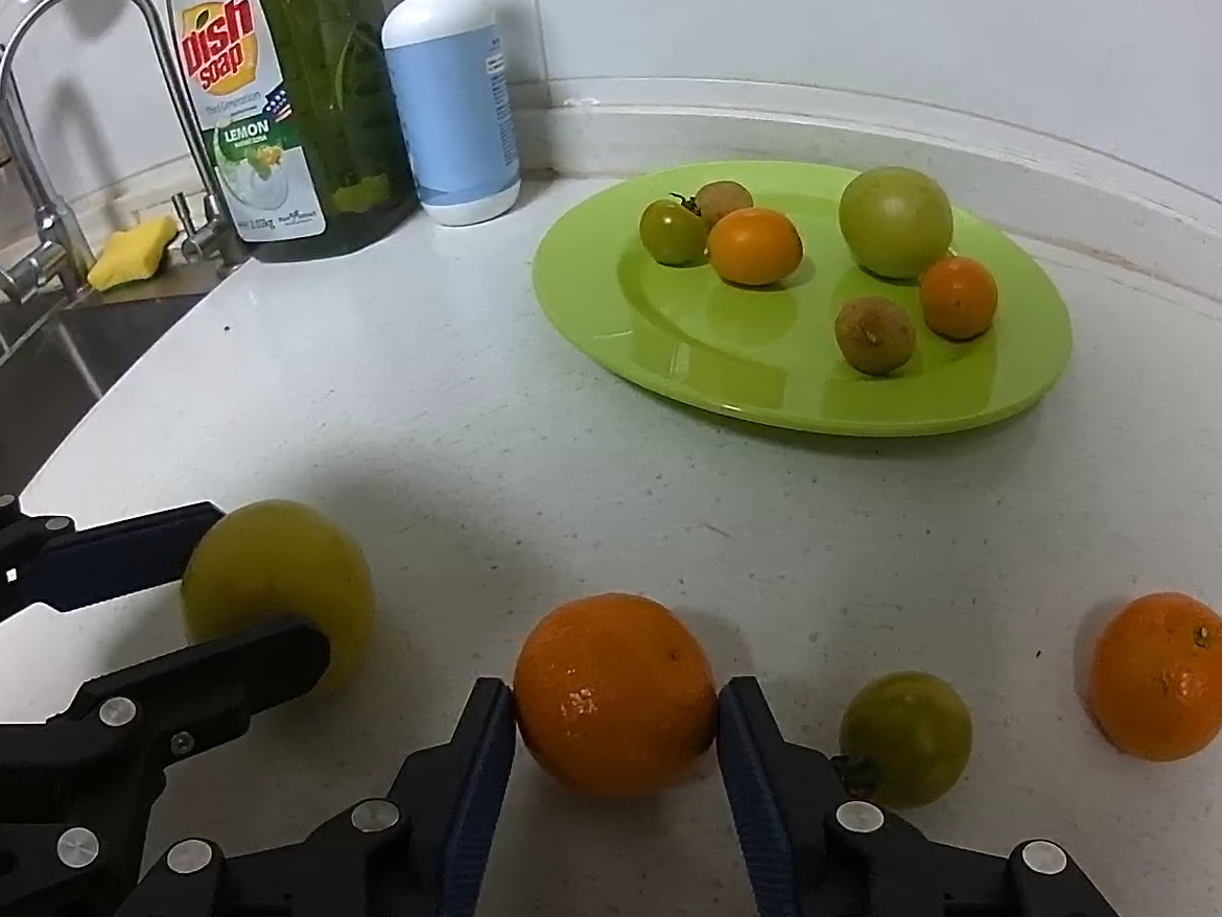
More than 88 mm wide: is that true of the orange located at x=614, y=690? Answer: No.
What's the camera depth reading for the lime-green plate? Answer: Approx. 212 mm.
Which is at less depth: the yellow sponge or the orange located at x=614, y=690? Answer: The orange.
